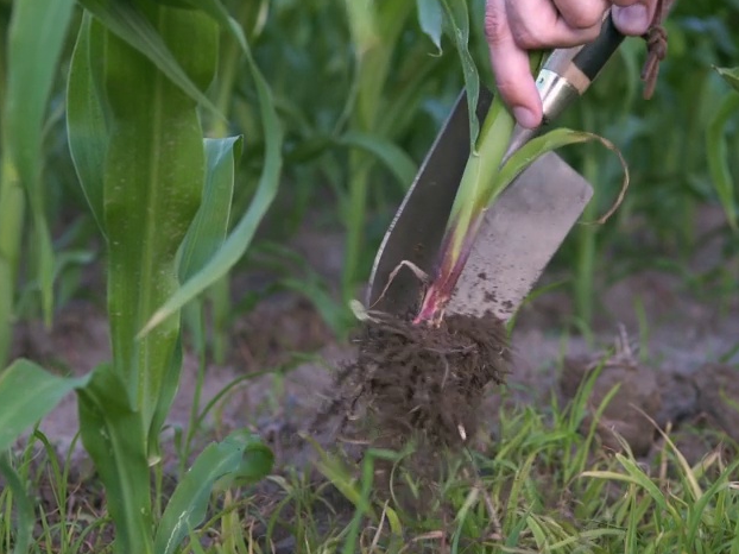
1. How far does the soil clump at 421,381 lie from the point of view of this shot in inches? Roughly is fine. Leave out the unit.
27
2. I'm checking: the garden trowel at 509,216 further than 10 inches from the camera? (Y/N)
Y
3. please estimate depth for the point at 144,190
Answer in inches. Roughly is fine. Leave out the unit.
26
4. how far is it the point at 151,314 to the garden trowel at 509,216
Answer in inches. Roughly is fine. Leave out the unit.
7
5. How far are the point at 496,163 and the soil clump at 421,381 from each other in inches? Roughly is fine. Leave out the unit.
4
